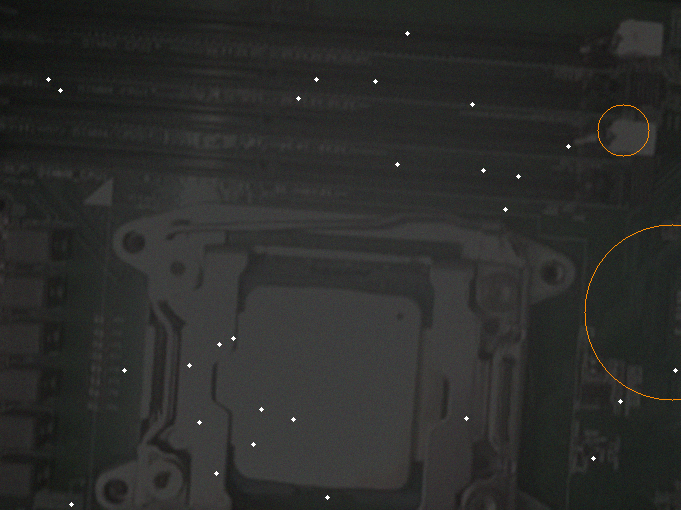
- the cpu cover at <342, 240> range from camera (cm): 19
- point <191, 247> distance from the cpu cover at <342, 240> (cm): 3
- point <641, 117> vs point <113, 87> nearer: point <641, 117>
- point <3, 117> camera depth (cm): 20
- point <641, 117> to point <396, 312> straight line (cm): 7
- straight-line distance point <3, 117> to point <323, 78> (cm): 7
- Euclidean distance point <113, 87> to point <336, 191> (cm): 6
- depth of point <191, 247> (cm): 19
